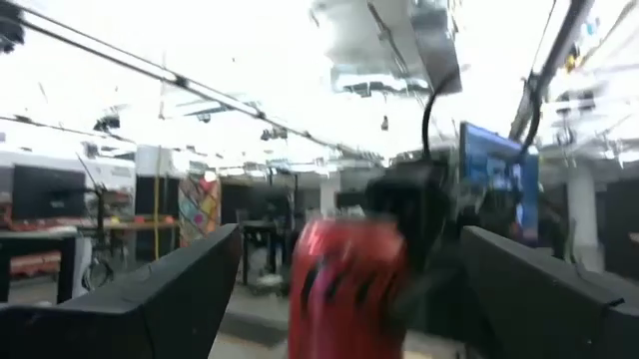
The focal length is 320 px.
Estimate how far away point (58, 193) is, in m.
2.558
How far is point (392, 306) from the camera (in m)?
0.160
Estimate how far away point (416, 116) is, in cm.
519.3
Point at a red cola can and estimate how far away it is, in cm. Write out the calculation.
Location: (349, 278)
Edge pixels: (291, 287), (397, 290)
Apparent size = √((397 − 291)² + (290 − 287)²) = 106 px
True size ≈ 5.6 cm
Depth = focal length × true size / apparent size = 320 × 5.6 / 106 = 16.9 cm
